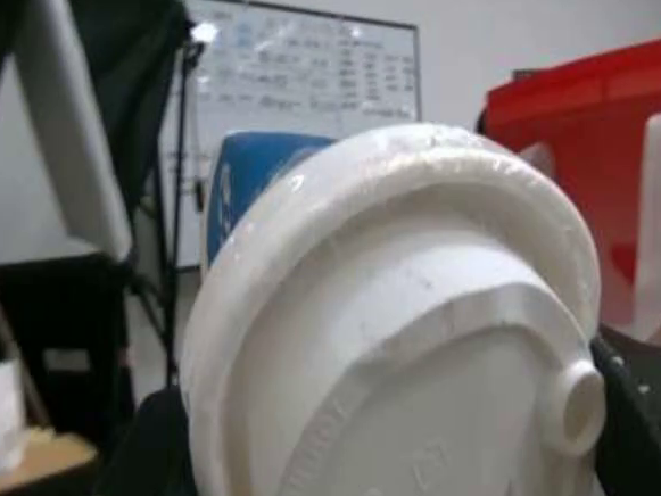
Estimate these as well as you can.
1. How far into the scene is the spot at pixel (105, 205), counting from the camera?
1.062 m
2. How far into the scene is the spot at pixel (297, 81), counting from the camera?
2.704 m
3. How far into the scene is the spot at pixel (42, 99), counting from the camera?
1.174 m
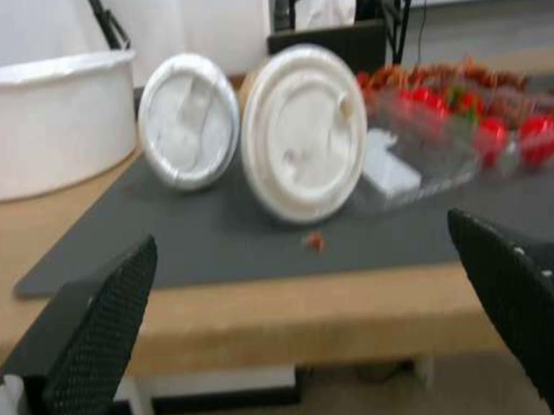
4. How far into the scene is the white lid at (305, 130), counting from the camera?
0.227 m
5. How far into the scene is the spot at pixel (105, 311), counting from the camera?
0.087 m
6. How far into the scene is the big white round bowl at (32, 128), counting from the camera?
0.326 m
